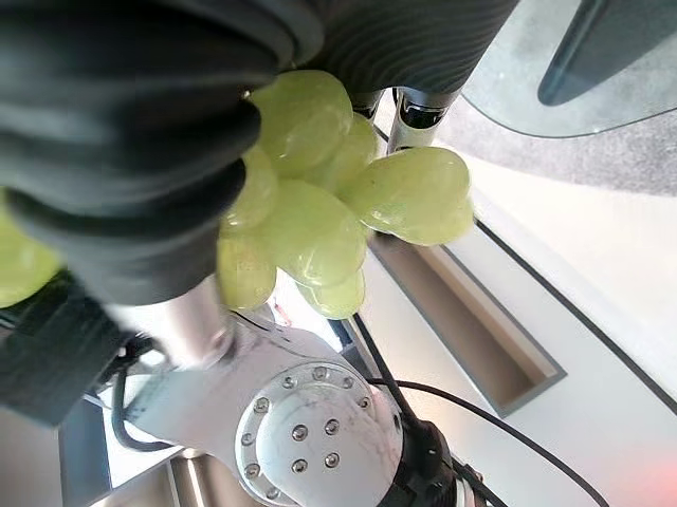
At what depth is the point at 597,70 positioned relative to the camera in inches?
18.78

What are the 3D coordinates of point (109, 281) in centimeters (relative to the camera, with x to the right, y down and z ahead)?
(-4.2, 0.2, 6.5)

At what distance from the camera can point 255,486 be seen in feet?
0.483

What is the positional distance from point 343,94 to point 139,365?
12.3 centimetres

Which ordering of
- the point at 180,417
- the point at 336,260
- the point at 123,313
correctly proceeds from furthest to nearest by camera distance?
the point at 180,417 → the point at 123,313 → the point at 336,260

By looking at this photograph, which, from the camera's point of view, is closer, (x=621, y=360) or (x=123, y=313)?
(x=123, y=313)

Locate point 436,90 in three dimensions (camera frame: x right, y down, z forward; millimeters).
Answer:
(32, -53, 95)

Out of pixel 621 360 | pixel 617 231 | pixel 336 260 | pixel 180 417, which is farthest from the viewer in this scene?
pixel 621 360

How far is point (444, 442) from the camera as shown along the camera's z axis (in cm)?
19.6

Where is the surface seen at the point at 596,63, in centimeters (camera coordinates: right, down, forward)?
(39.2, -30.4, 47.4)

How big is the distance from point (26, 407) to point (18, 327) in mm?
23

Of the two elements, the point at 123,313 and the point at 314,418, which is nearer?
the point at 123,313

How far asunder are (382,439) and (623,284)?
131.6 cm

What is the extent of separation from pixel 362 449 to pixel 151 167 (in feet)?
0.483

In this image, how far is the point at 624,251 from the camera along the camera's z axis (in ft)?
3.314

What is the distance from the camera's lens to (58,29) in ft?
0.110

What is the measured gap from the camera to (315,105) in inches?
3.30

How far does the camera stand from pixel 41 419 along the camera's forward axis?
9.7 cm

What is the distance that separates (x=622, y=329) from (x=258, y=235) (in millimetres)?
1546

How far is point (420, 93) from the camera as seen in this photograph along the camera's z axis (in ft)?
0.318

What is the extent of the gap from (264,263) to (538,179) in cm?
132.7

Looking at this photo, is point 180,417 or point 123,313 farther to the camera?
point 180,417

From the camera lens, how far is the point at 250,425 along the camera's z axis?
142 millimetres
